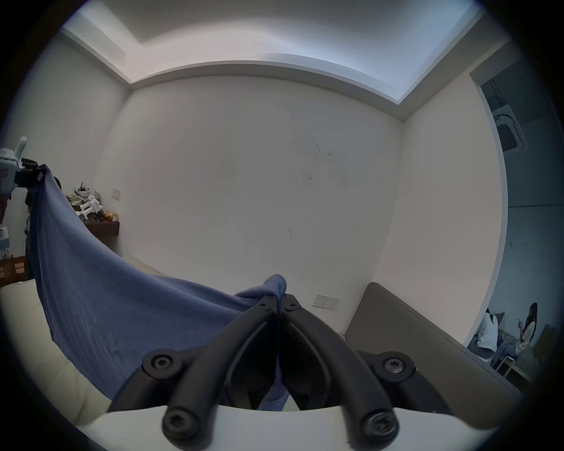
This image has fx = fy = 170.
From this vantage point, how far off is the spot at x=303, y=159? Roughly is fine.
105cm.
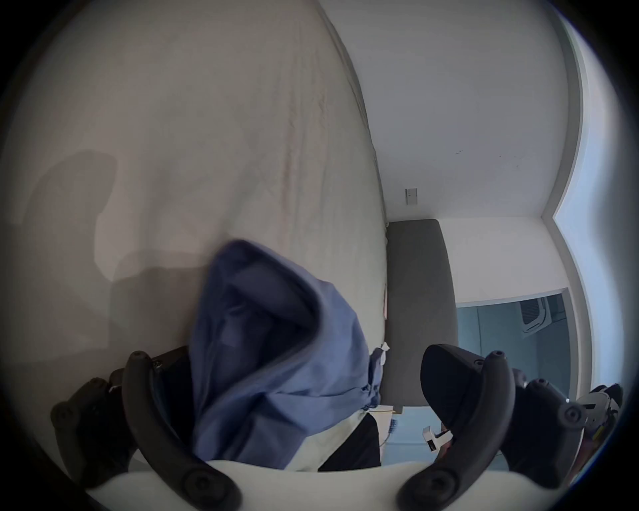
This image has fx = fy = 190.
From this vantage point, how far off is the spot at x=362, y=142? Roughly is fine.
61cm.
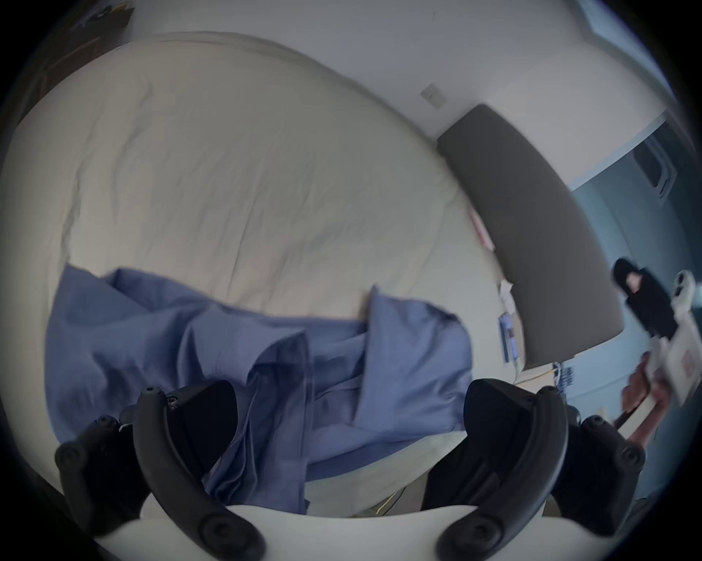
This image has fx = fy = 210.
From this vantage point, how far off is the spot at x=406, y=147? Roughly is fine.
66cm.
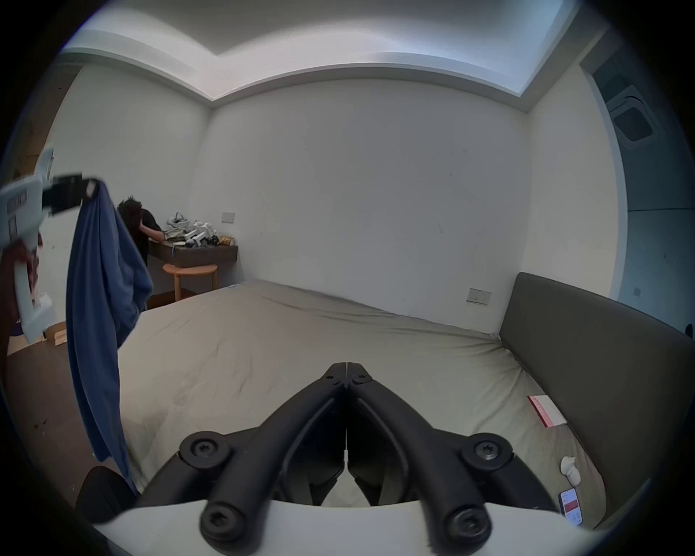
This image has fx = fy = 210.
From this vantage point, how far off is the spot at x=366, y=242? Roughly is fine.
139cm.
